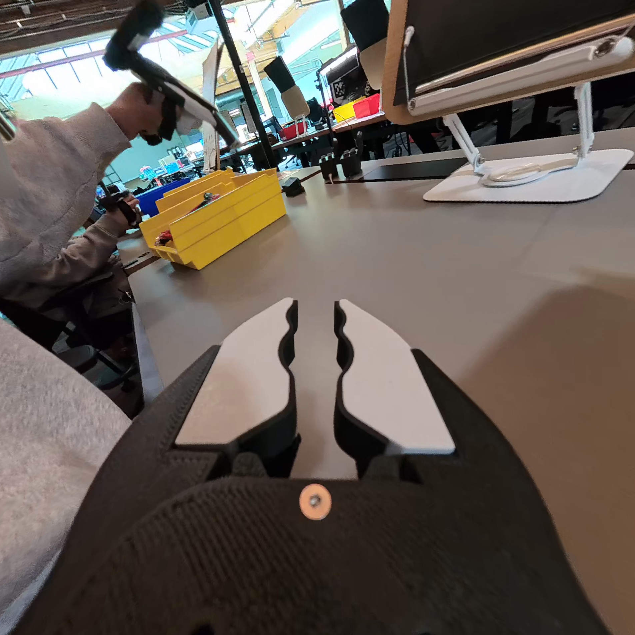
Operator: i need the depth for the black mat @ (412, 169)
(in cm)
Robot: 62.2
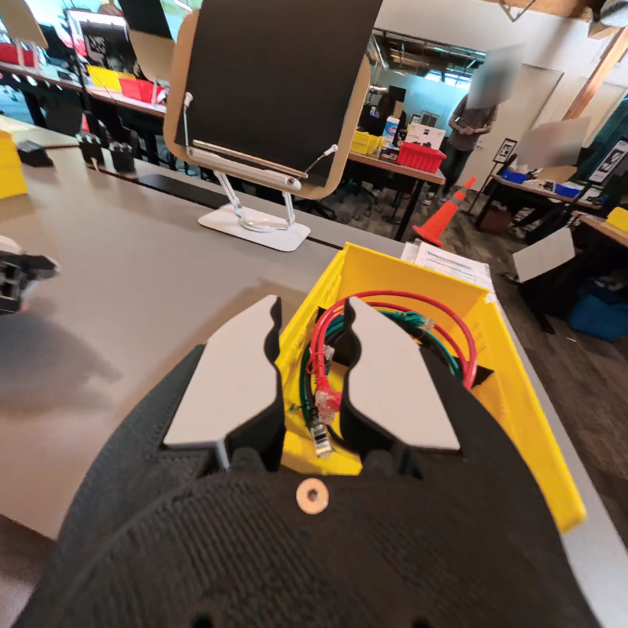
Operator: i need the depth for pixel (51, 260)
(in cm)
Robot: 24.7
